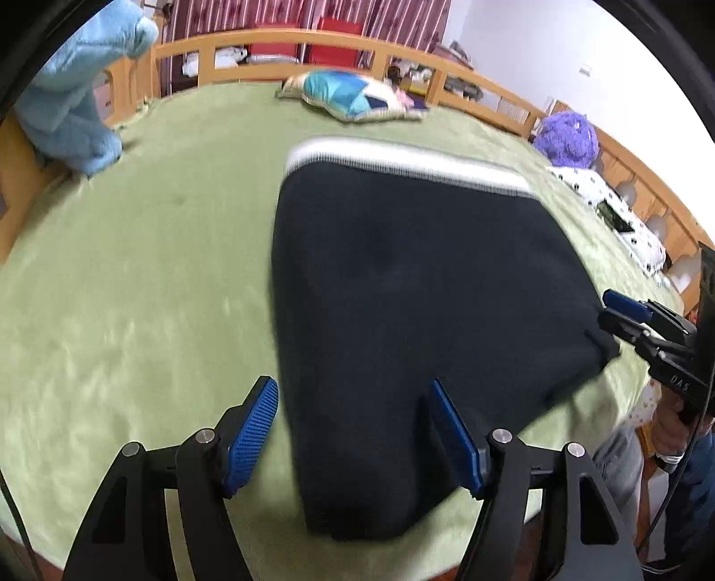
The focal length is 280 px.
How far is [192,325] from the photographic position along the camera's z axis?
0.17 metres

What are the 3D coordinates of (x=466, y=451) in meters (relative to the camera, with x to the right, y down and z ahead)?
(0.034, 0.042, 0.070)

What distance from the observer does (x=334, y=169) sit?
0.659ft

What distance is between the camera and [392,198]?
0.651ft

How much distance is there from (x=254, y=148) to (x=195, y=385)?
380mm

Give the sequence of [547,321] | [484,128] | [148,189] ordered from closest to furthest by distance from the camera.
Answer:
[547,321] → [148,189] → [484,128]

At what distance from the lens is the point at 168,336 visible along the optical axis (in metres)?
0.16

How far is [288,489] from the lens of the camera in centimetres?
12.2

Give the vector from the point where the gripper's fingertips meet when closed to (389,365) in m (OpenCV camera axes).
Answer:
(0.018, -0.008, 0.000)

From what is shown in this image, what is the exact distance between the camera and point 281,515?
0.11 metres

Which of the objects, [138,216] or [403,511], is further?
[138,216]

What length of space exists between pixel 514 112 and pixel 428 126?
105.7 cm

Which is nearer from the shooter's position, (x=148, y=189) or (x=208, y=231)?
(x=208, y=231)

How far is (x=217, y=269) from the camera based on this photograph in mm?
204

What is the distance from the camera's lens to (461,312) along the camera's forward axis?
0.523 feet

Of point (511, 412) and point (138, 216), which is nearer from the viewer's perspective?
point (511, 412)

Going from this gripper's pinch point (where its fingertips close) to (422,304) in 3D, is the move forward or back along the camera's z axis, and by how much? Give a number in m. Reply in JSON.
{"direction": "forward", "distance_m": 0.024}

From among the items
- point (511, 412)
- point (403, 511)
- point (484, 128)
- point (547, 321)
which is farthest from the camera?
point (484, 128)

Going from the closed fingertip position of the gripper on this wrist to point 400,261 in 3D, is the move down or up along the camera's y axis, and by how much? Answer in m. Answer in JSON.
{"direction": "up", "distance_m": 0.065}

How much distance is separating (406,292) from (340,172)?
11.7 cm

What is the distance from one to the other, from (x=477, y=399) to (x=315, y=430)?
0.278 feet

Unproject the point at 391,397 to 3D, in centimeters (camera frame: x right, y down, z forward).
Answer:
(1.8, 4.0, 12.2)

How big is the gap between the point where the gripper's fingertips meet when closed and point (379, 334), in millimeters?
28

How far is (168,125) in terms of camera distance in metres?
0.43

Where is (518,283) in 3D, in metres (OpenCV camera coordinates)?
(0.132, -0.022, 0.191)

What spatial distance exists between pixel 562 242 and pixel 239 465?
34.3cm

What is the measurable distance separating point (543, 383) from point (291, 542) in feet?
0.59
